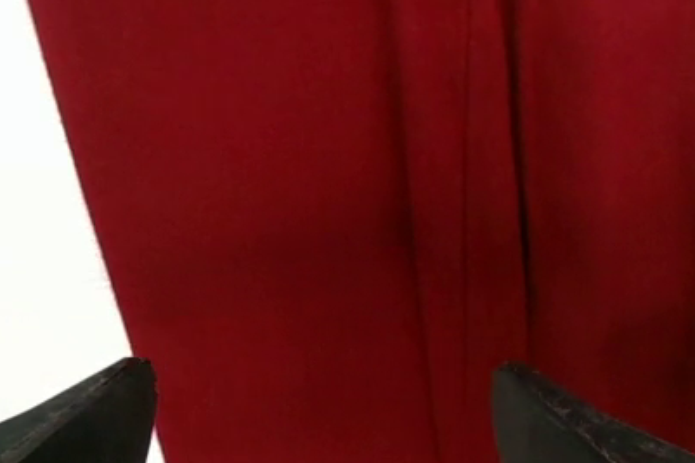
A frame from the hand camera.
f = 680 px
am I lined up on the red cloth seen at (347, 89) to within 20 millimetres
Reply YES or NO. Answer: YES
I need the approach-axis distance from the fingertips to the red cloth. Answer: 94 millimetres
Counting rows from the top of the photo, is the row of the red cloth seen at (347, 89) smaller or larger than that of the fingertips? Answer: smaller
